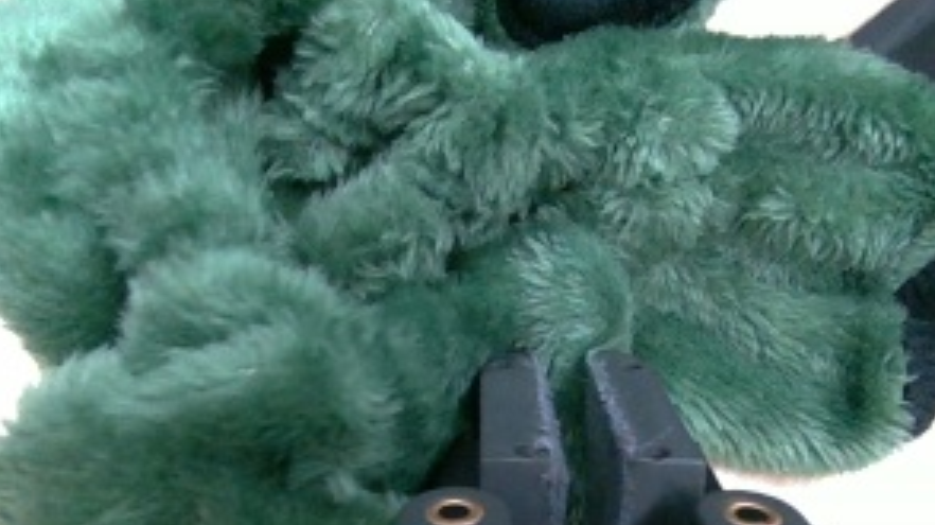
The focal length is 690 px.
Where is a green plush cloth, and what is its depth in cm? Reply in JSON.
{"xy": [230, 287], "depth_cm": 8.8}
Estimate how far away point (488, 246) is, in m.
0.106
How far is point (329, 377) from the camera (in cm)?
8.9
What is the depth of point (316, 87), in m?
0.096
